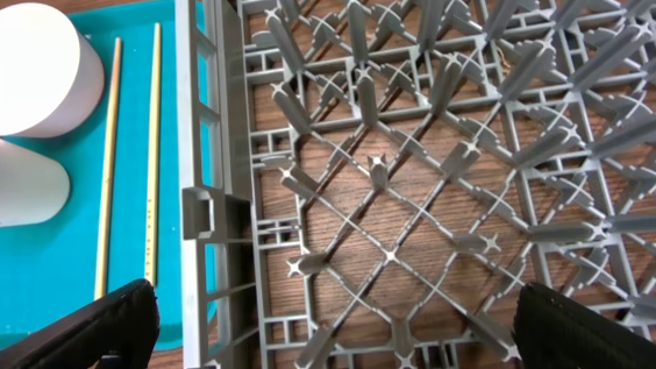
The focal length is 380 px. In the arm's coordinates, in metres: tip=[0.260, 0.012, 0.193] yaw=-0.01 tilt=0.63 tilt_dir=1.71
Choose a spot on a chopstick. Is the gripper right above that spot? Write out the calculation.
Chopstick: at (109, 150)
Spot straight below the gripper: (365, 259)
Gap right in the image: about -0.227 m
Gap up in the image: about 0.091 m
Image right, in the arm's axes = (cos(yaw), sin(yaw)) = (cos(-0.01), sin(-0.01)) = (1.000, -0.010)
Image up, in the arm's axes = (-sin(yaw), cos(yaw)) = (0.010, 1.000)
Move = gap right * image right + gap up * image up = -0.227 * (1.000, -0.010) + 0.091 * (0.010, 1.000) = (-0.226, 0.093) m
Goal = tip + move = (0.260, 0.012) + (-0.226, 0.093) = (0.034, 0.105) m
Distance to move = sqrt((-0.226)^2 + 0.093^2) = 0.244 m
Lined up (within 0.02 m)? 0.244 >= 0.02, so no
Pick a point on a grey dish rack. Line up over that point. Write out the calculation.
Grey dish rack: at (528, 18)
Spot straight below the gripper: (365, 259)
Gap right in the image: about 0.133 m
Gap up in the image: about 0.187 m
Image right, in the arm's axes = (cos(yaw), sin(yaw)) = (cos(-0.01), sin(-0.01)) = (1.000, -0.010)
Image up, in the arm's axes = (-sin(yaw), cos(yaw)) = (0.010, 1.000)
Move = gap right * image right + gap up * image up = 0.133 * (1.000, -0.010) + 0.187 * (0.010, 1.000) = (0.135, 0.186) m
Goal = tip + move = (0.260, 0.012) + (0.135, 0.186) = (0.395, 0.198) m
Distance to move = sqrt(0.135^2 + 0.186^2) = 0.230 m
Already lined up (within 0.02 m)? 0.230 >= 0.02, so no
